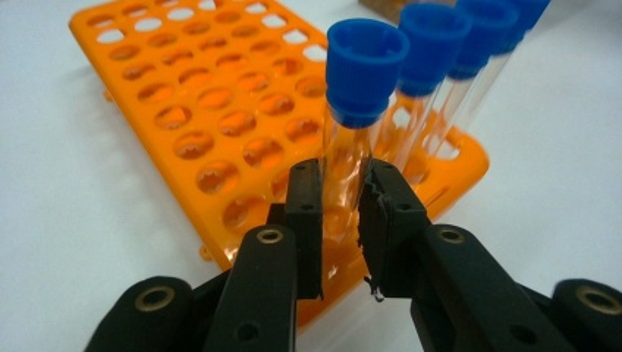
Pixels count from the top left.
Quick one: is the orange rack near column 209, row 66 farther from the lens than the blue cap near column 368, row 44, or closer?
farther
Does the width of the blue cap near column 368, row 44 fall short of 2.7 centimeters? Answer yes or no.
yes
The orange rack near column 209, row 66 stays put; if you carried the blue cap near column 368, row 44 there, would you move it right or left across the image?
left
